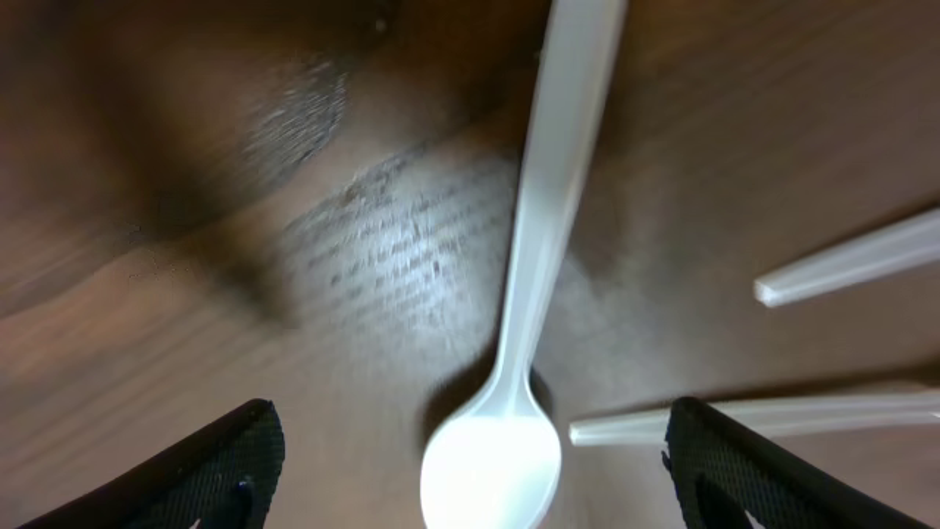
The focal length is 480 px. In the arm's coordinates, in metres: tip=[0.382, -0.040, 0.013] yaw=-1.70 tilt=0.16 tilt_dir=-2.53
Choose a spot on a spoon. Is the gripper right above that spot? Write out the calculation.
Spoon: at (491, 468)
Spot straight below the gripper: (454, 351)
Offset right in the picture ≈ 0.009 m
Offset up in the picture ≈ -0.038 m
Picture right, in the arm's axes = (cos(yaw), sin(yaw)) = (cos(-1.70), sin(-1.70)) = (-0.129, -0.992)
Picture up, in the arm's axes = (-sin(yaw), cos(yaw)) = (0.992, -0.129)
Move = offset right × picture right + offset up × picture up = 0.009 × (-0.129, -0.992) + (-0.038) × (0.992, -0.129) = (-0.039, -0.004) m
Target = tip + move = (0.382, -0.040) + (-0.039, -0.004) = (0.343, -0.044) m
Length of the move = √((-0.039)² + (-0.004)²) = 0.039 m
Lined up (within 0.02 m)? 0.039 ≥ 0.02, so no
